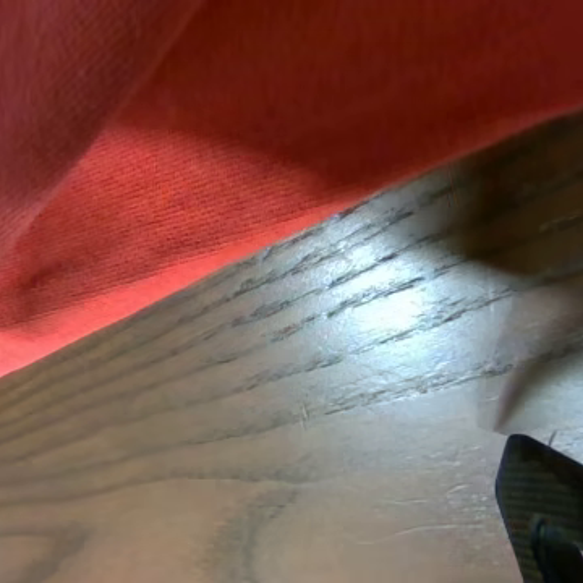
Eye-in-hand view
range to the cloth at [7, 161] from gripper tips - 7 centimetres
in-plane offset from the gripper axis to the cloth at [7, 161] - 4 centimetres to the left, 5 centimetres up
